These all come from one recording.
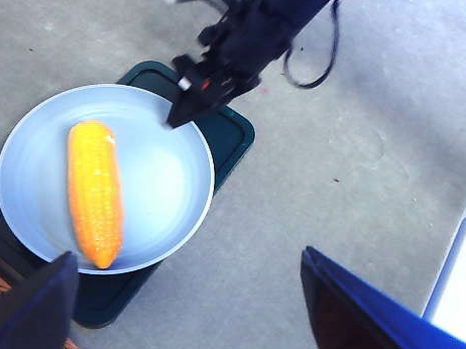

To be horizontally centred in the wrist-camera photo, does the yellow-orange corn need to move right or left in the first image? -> Right.
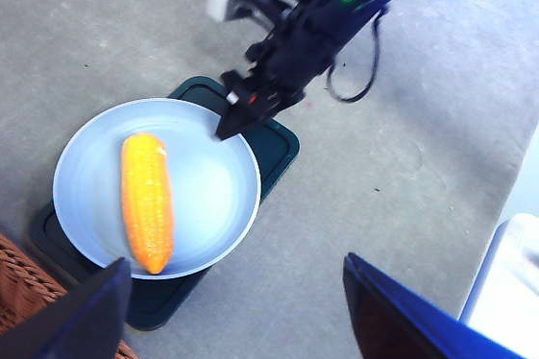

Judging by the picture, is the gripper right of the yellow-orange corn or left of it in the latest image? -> Right.
